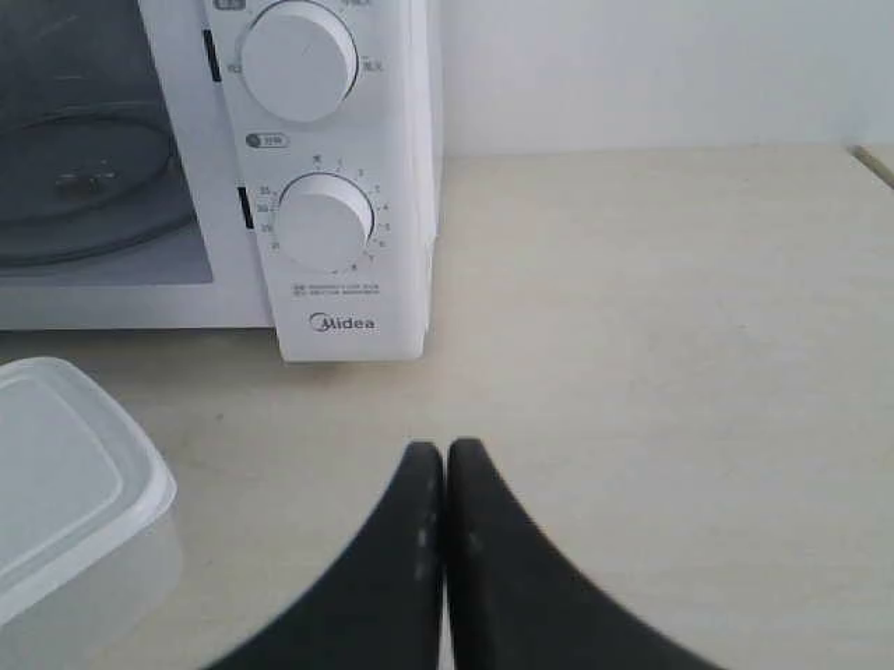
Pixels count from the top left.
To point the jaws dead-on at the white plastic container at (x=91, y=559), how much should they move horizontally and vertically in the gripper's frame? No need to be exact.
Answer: The alignment correction needed for the white plastic container at (x=91, y=559) in the gripper's frame is 12 cm left and 10 cm down.
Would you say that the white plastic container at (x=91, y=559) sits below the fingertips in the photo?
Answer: Yes.
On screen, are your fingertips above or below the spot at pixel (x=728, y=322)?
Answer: The fingertips appear below the spot at pixel (x=728, y=322) in the photo.
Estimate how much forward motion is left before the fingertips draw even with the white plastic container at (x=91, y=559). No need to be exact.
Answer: About 10 cm, forward only.
